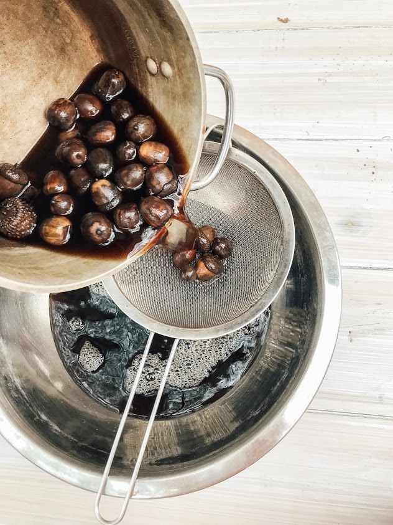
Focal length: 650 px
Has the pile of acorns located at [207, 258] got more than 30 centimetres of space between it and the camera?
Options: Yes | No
Yes
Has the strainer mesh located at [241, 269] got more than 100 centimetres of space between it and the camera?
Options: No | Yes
No
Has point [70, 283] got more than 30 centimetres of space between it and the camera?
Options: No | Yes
Yes
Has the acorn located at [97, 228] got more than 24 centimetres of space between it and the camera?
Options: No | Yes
Yes
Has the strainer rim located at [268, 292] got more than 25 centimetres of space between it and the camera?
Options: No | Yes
Yes
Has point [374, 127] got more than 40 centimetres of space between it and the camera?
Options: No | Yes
Yes
